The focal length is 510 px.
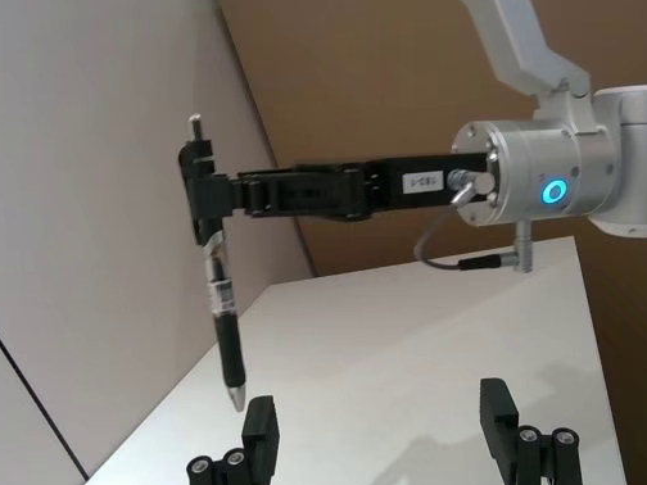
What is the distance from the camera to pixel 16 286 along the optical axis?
506 millimetres

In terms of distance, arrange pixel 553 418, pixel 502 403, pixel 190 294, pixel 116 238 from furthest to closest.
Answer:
pixel 190 294 → pixel 116 238 → pixel 553 418 → pixel 502 403

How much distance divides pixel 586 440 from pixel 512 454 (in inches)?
10.86

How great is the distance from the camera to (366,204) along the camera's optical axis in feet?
0.79

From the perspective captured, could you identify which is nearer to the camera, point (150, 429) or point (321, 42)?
point (150, 429)

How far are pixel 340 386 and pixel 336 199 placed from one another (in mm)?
362

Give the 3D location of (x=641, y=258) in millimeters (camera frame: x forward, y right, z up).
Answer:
(747, 491, -25)

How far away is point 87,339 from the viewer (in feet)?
1.86

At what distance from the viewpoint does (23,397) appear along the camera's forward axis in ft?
1.63

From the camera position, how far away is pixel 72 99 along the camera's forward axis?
1.914 ft

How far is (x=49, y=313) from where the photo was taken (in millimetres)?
532

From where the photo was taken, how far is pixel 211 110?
2.594ft

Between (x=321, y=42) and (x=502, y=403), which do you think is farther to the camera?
(x=321, y=42)

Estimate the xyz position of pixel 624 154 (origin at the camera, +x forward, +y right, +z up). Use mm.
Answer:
(275, 171, 50)

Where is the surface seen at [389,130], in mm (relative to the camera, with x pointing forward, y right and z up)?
(802, 106, 179)

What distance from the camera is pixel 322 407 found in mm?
526

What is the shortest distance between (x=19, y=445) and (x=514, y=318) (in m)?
0.52

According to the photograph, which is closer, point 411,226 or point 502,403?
point 502,403

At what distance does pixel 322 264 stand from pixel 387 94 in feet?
1.15

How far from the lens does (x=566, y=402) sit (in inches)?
16.60

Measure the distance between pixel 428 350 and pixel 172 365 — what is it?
0.33 m

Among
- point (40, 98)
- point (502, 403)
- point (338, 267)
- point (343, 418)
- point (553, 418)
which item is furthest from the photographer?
point (338, 267)

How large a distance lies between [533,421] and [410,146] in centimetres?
49.7
